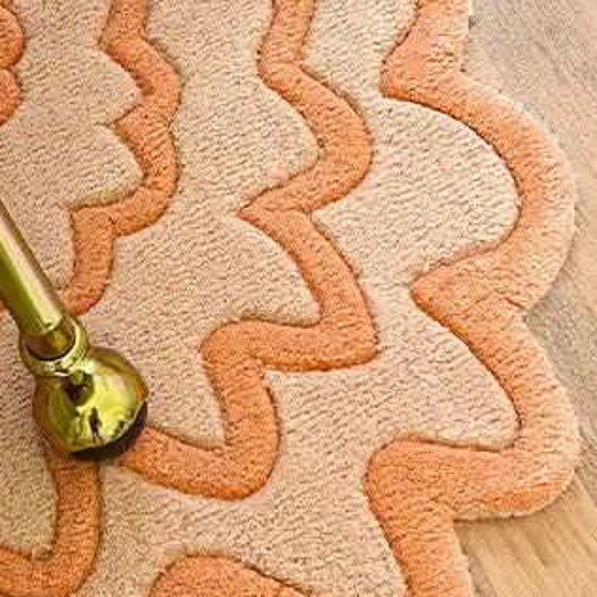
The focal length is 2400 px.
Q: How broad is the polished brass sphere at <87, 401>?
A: 5.2 centimeters.
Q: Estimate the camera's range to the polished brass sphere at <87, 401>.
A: 111.5 centimeters.
